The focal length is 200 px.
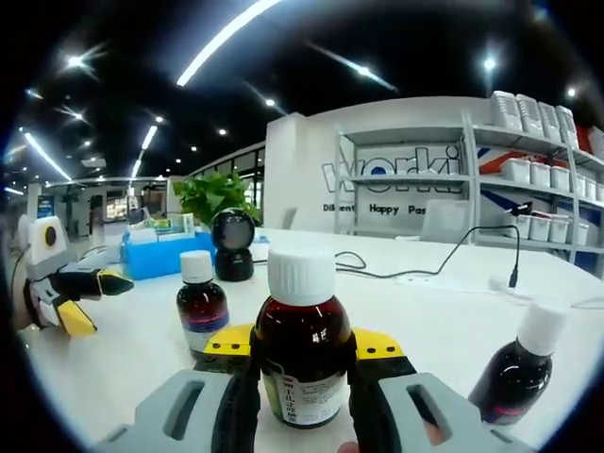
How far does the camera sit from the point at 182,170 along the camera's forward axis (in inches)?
232.66

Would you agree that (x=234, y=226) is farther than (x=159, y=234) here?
No

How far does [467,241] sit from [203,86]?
12.320 feet

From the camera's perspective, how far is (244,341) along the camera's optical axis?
0.081m

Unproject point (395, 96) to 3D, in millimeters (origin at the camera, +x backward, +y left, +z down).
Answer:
(-2151, -1211, -1927)

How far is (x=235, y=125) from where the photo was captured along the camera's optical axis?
141.23 inches

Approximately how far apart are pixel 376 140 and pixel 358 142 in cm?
25.4

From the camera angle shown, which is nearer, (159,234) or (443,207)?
(159,234)

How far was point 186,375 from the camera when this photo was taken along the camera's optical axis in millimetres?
48

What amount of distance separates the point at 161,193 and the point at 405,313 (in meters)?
7.098

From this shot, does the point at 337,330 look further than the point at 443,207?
No

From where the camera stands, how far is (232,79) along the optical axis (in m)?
2.104

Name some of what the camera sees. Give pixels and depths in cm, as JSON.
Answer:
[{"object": "white-capped medicine bottle", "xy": [302, 349], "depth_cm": 7.0}]

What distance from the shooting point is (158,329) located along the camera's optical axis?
166mm

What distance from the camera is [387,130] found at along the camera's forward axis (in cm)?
189.7

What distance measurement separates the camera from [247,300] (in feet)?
0.912

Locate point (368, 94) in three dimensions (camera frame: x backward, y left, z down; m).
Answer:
(-2.349, -0.861, -2.043)

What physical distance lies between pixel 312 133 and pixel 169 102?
266.6 cm
